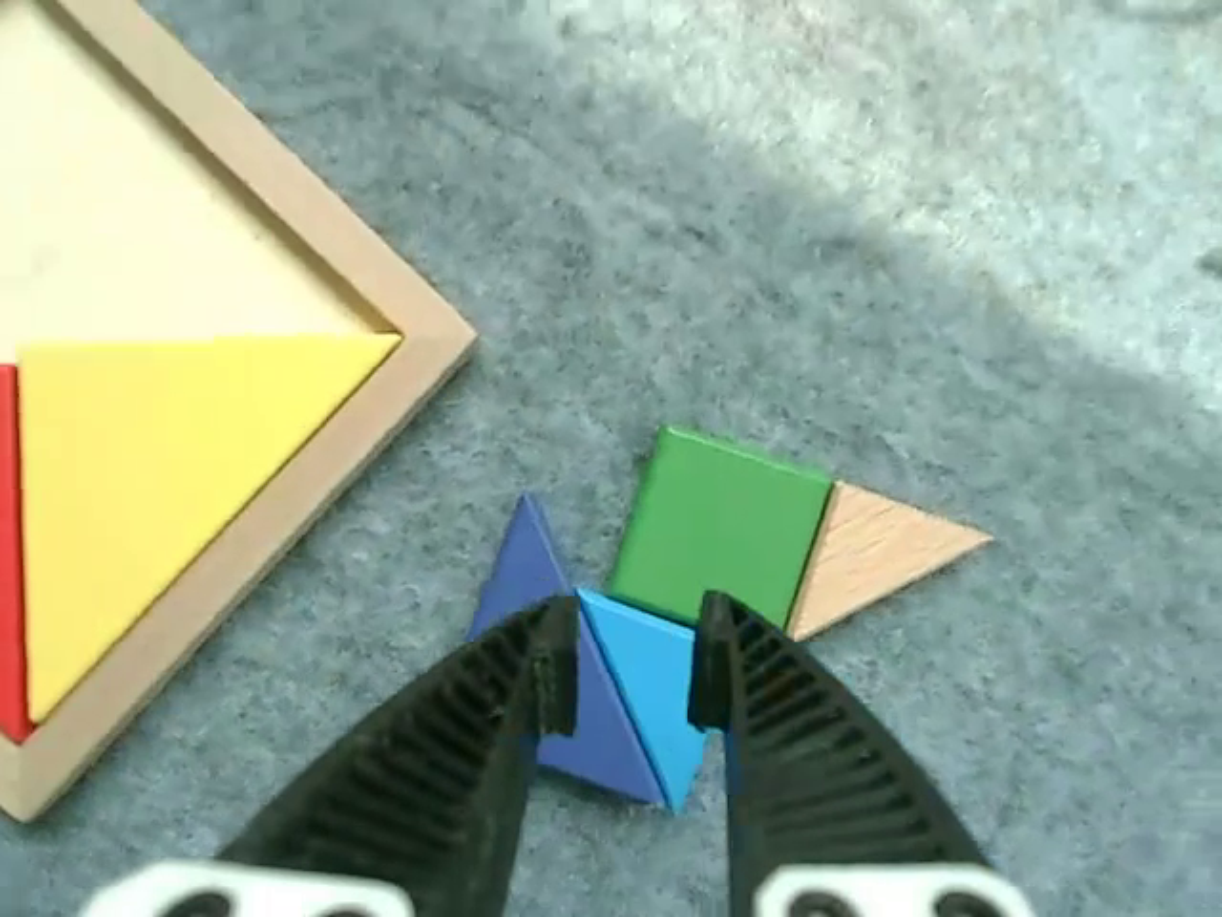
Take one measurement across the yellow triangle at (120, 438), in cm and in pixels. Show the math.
Actual size ≈ 4.8 cm
Endpoints: (25, 348), (219, 532)
Apparent size = √((219 − 25)² + (532 − 348)²) = 267 px
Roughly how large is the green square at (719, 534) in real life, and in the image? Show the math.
Actual size ≈ 3.6 cm
Endpoints: (690, 623), (748, 449)
Apparent size = √((748 − 690)² + (623 − 449)²) = 183 px
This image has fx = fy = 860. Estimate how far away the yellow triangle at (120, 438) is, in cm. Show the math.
Depth = focal length × actual size ÷ apparent size = 860 × 4.8 ÷ 267 = 15.5 cm
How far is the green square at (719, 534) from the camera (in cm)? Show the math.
Depth = focal length × actual size ÷ apparent size = 860 × 3.6 ÷ 183 = 16.9 cm
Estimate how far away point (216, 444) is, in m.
0.16
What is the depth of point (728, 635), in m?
0.11
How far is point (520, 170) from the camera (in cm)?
17.3
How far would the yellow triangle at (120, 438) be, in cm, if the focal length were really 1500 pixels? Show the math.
Depth = focal length × actual size ÷ apparent size = 1500 × 4.8 ÷ 267 = 27.0 cm
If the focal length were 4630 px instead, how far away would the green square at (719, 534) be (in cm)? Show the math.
Depth = focal length × actual size ÷ apparent size = 4630 × 3.6 ÷ 183 = 91.1 cm
